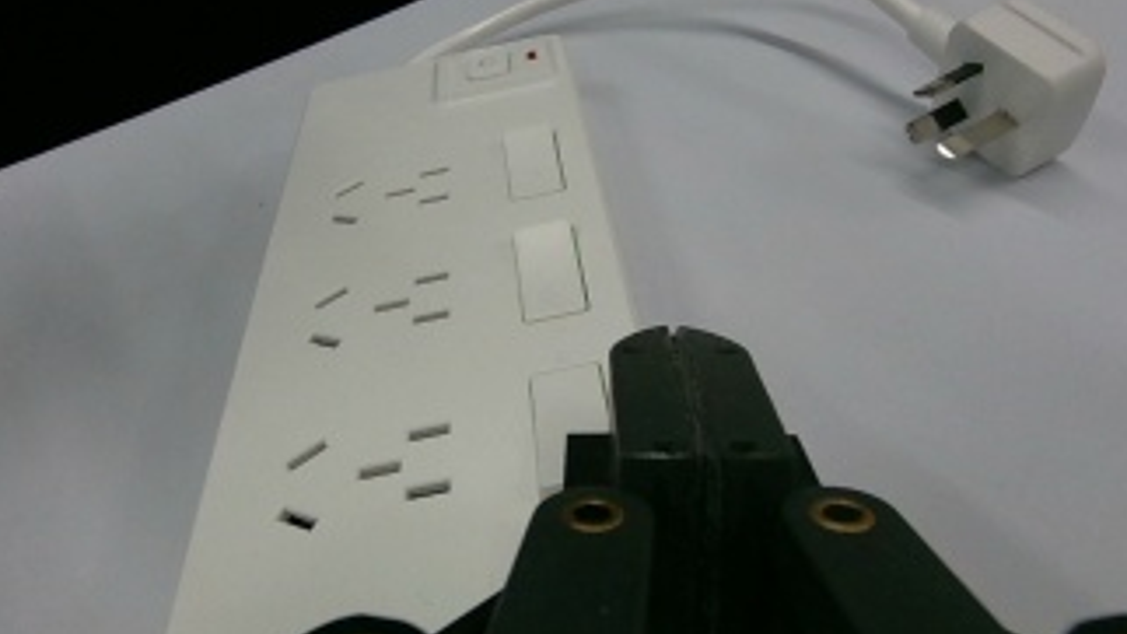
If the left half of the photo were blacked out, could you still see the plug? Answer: yes
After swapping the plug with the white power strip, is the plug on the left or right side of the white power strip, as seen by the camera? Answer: left
